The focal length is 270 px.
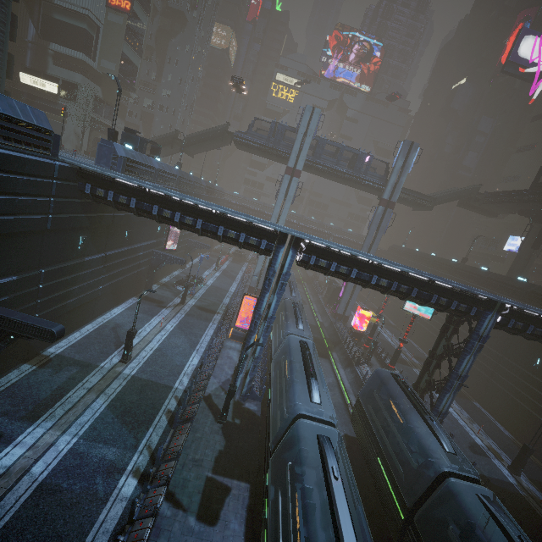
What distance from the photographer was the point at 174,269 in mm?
40625

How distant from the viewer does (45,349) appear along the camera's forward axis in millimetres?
17781

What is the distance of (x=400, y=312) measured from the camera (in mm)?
50219

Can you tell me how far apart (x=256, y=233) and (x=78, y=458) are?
1379 centimetres

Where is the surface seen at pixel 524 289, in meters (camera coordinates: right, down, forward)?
(27.46, 1.97, 29.34)

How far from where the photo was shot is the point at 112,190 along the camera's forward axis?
53.7 ft

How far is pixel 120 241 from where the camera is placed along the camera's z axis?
22.9 metres

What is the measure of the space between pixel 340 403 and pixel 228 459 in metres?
12.8

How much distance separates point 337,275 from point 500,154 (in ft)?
236

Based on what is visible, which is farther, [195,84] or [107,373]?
[195,84]

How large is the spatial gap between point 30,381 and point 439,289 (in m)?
24.4

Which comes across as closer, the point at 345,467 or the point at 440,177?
the point at 345,467

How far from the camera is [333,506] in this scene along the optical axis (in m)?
8.28

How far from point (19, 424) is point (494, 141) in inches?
3464

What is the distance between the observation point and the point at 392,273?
16.4 meters

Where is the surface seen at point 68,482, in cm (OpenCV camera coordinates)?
(-839, 874, 1121)

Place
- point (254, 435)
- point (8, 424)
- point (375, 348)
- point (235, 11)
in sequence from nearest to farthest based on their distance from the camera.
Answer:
point (8, 424) < point (254, 435) < point (375, 348) < point (235, 11)

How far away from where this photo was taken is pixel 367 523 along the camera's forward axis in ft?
47.8

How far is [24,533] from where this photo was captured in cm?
938

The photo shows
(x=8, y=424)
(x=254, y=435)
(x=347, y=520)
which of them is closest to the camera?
(x=347, y=520)

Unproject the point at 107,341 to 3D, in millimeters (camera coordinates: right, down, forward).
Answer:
(-12304, 5337, 20453)

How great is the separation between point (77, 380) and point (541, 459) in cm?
3656
